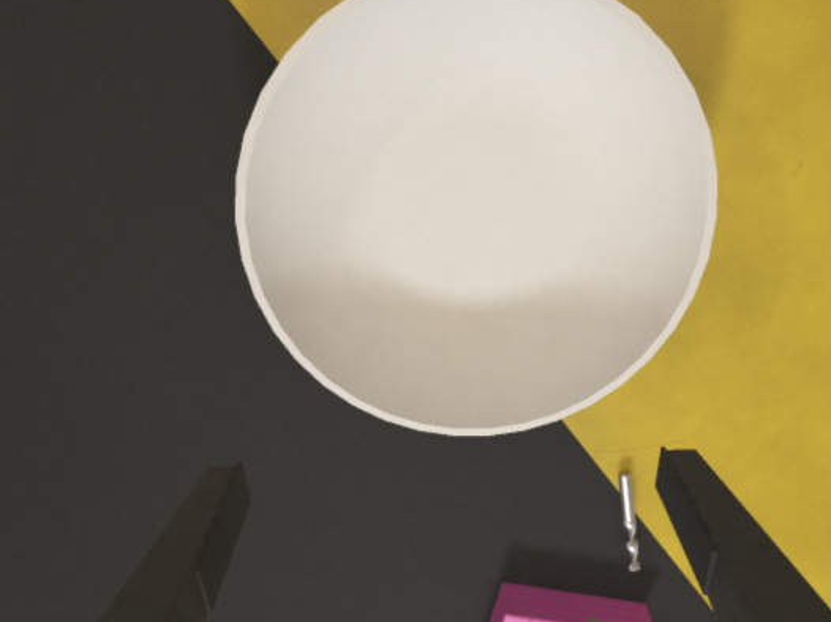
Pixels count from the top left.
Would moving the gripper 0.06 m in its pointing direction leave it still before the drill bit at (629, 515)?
yep
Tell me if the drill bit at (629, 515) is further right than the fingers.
yep
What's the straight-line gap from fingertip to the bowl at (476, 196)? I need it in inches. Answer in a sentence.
The bowl at (476, 196) is located 5.4 in from the end effector's fingertips.
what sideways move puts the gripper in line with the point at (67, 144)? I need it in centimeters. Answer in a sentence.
In the left-right direction, the point at (67, 144) is displaced from the claw by 13.0 cm to the left.
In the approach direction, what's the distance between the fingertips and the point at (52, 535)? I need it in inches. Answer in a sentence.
The forward offset of the point at (52, 535) from the gripper's fingertips along the gripper's pointing direction is 5.7 in.
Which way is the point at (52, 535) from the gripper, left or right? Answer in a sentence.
With respect to the fingers, the point at (52, 535) is located on the left.
